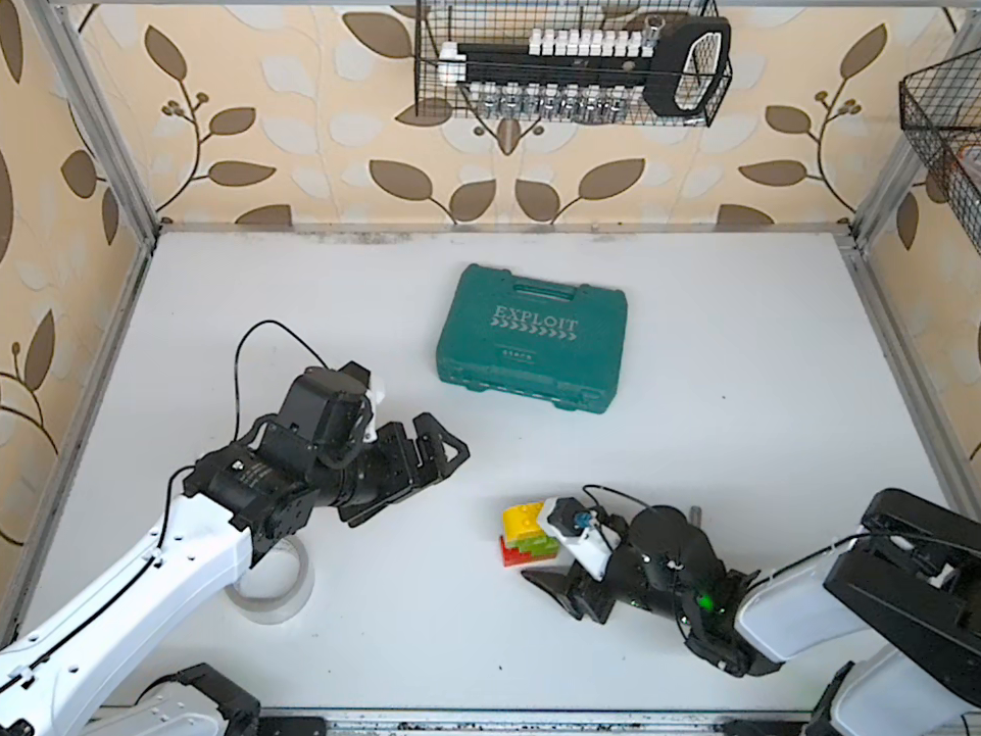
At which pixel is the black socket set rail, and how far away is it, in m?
(678, 64), 0.852 m
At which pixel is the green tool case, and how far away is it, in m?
(563, 344), 1.032 m
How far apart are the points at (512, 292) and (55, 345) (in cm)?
63.4
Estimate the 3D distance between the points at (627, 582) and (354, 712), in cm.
31.6
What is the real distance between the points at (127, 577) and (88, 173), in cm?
80.7
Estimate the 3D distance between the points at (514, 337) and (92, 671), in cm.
68.2
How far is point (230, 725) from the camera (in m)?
0.646
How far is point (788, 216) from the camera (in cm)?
124.6
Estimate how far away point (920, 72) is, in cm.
84.9
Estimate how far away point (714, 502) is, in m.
0.924
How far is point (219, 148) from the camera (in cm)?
114.1
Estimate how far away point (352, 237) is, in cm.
122.3
